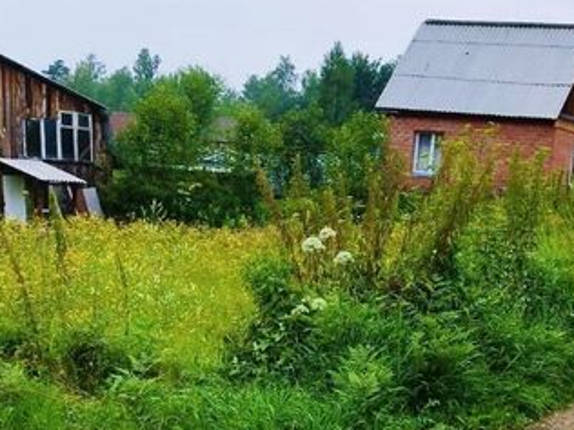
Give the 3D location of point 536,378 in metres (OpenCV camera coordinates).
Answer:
(2.00, 1.31, 6.47)

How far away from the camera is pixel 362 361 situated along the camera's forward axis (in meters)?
5.55

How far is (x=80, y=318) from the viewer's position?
22.2 feet

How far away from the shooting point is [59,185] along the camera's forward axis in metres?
34.4

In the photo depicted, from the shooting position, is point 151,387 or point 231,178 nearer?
point 151,387

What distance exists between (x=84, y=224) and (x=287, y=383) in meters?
10.6

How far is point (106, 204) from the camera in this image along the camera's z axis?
1450 inches

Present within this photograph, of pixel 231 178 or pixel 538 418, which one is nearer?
pixel 538 418

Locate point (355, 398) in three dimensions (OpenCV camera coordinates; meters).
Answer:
(0.45, 1.19, 5.34)

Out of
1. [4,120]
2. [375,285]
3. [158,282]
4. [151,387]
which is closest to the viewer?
[151,387]

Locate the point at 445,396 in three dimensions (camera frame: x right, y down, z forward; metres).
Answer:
(1.12, 1.28, 5.74)

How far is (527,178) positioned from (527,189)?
42 cm

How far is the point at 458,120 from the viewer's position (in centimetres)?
2933

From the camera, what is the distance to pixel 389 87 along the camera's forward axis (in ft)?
99.0

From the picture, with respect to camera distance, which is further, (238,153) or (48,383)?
(238,153)

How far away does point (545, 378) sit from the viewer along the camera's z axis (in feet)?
21.2

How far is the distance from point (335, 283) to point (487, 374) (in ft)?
4.45

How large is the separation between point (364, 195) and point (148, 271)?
11.5 feet

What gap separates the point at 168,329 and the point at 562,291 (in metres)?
3.68

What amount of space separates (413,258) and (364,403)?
1656 millimetres

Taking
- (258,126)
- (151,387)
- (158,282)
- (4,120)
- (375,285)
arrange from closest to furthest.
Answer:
(151,387) → (375,285) → (158,282) → (4,120) → (258,126)

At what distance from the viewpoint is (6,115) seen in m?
33.8

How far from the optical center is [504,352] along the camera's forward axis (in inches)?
252
